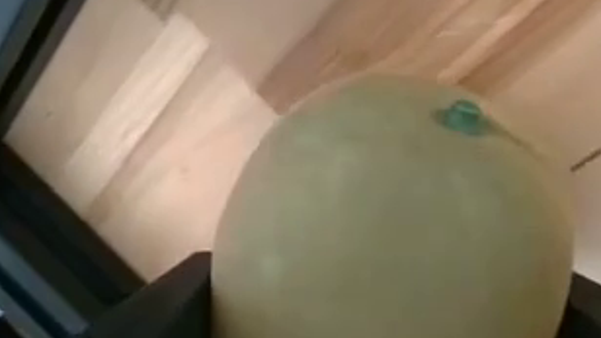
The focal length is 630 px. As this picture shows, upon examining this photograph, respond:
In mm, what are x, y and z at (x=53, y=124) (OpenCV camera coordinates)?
(-55, -10, 141)

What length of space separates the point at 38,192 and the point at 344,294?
99 millimetres

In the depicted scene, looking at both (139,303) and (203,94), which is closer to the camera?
(139,303)

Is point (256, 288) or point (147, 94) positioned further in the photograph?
point (147, 94)

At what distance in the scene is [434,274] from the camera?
0.246 feet

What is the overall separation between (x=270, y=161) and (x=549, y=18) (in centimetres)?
4.8

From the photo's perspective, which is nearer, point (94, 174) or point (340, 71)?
point (340, 71)

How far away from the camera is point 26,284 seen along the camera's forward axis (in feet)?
0.465

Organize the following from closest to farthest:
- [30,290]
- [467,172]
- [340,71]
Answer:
[467,172] < [340,71] < [30,290]

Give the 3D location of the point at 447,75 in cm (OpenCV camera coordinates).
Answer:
(2.4, -1.5, 10.4)

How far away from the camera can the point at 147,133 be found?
0.132 metres

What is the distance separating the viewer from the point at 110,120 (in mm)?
135

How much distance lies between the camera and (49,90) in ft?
0.450

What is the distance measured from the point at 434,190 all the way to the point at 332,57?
0.043 m

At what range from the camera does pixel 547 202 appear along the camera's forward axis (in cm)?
7.8

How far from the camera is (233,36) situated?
116 mm

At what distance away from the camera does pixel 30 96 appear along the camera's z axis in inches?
5.51

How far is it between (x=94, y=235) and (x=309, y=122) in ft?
0.283

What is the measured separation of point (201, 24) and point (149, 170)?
0.036 metres

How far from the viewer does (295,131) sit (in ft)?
0.278

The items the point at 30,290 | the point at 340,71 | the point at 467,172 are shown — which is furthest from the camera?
the point at 30,290

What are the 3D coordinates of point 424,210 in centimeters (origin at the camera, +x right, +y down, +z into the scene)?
(1.5, 0.5, 7.4)
